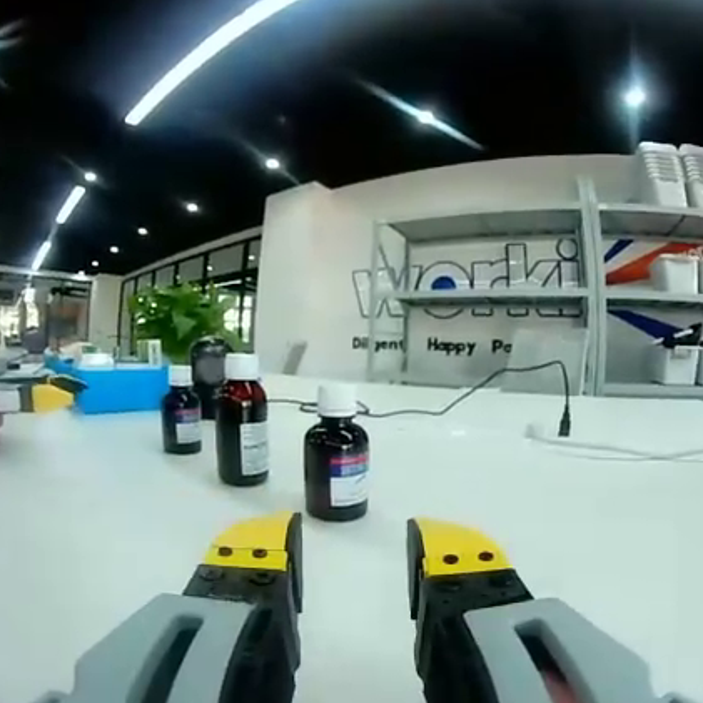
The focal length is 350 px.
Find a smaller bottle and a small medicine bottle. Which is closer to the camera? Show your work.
Smaller bottle: pixel (336, 445), depth ≈ 23.1 cm
Small medicine bottle: pixel (242, 399), depth ≈ 27.9 cm
Depths: 23.1 < 27.9
Closer to the camera: smaller bottle
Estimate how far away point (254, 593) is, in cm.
6.2
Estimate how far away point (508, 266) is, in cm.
257.8
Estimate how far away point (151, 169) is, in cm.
300.5
